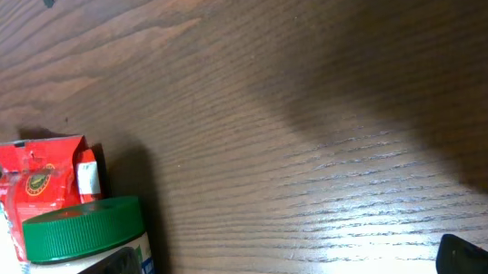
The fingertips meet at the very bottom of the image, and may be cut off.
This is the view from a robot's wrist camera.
**you're the gripper. is the jar less than 10 cm from your fingertips?**
No.

